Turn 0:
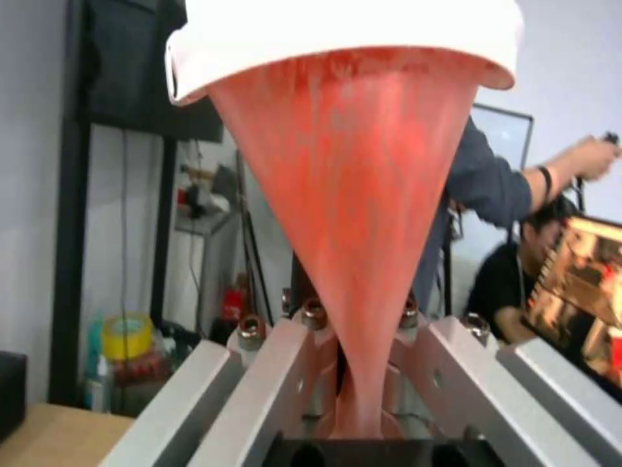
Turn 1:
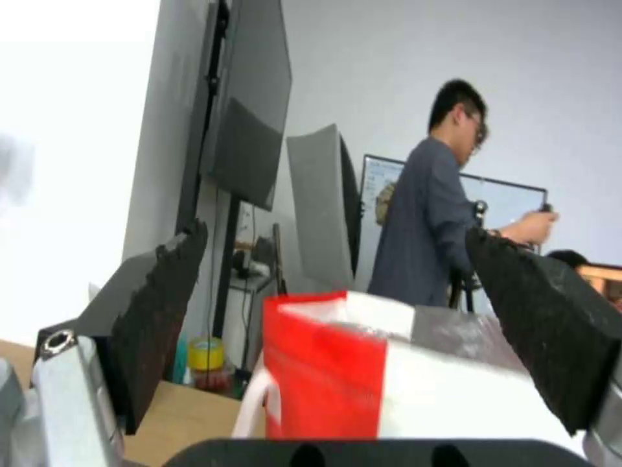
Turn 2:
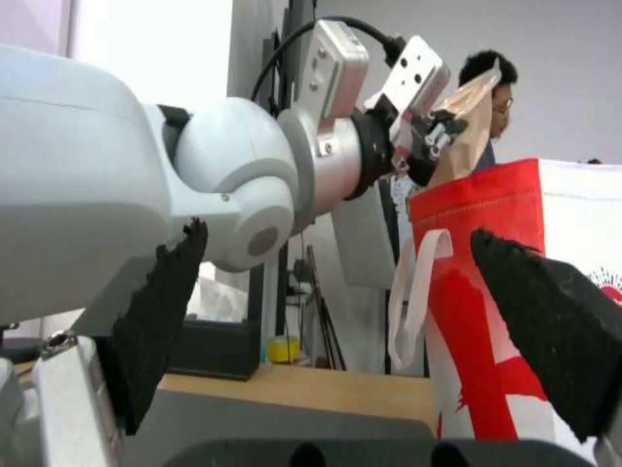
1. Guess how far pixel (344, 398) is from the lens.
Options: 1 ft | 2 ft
2 ft
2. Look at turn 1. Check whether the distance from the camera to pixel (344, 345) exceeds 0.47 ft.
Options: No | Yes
Yes
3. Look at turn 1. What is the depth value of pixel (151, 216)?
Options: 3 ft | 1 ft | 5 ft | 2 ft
3 ft
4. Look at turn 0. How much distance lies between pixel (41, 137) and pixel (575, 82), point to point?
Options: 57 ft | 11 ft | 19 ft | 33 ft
11 ft
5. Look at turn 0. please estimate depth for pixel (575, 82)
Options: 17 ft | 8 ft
8 ft
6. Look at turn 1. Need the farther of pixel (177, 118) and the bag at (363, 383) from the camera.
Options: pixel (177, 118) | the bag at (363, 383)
pixel (177, 118)
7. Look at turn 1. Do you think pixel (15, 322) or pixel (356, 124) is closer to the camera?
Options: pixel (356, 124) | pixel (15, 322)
pixel (15, 322)
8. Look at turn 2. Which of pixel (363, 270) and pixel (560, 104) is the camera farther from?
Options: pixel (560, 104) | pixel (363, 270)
pixel (560, 104)
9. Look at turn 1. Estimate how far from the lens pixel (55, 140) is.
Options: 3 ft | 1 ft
3 ft
